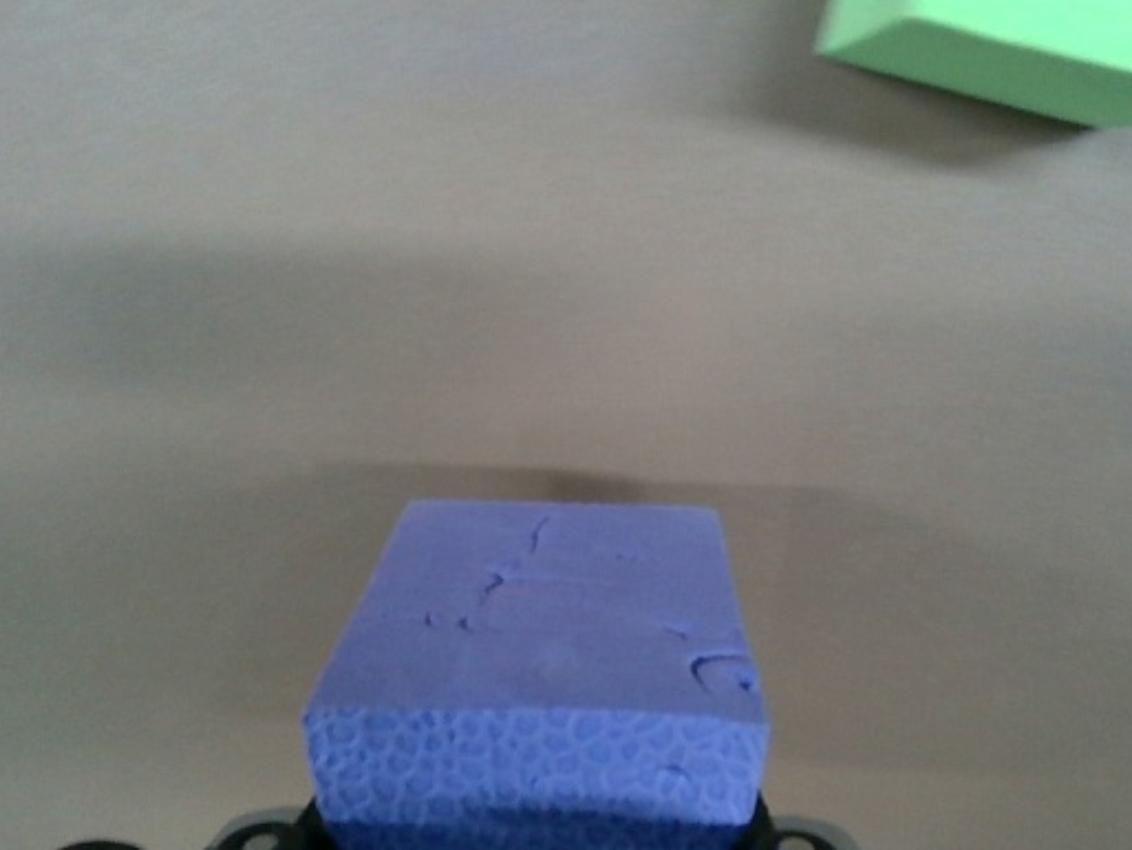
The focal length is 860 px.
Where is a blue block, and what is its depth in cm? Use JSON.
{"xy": [537, 727], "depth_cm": 10.7}
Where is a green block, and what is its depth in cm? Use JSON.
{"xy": [1100, 29], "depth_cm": 11.6}
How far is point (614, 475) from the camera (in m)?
0.205
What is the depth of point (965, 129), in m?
0.173
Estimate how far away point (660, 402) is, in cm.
19.8
